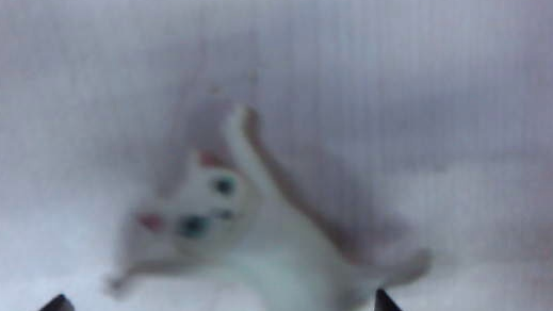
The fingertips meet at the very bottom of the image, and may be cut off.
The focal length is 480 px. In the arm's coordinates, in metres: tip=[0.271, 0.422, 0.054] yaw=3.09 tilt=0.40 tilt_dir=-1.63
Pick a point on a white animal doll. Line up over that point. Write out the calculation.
White animal doll: at (265, 249)
Where the gripper would land: (234, 257)
Gap right in the picture ≈ 0.007 m
Gap up in the picture ≈ 0.002 m
Picture right, in the arm's axes = (cos(yaw), sin(yaw)) = (cos(3.09), sin(3.09)) = (-0.999, 0.052)
Picture up, in the arm's axes = (-sin(yaw), cos(yaw)) = (-0.052, -0.999)
Move = gap right * picture right + gap up * picture up = 0.007 * (-0.999, 0.052) + 0.002 * (-0.052, -0.999) = (-0.007, -0.002) m
Goal = tip + move = (0.271, 0.422) + (-0.007, -0.002) = (0.264, 0.420) m
Length of the move = sqrt((-0.007)^2 + (-0.002)^2) = 0.007 m
Lined up already (within 0.02 m)? 0.007 < 0.02, so yes
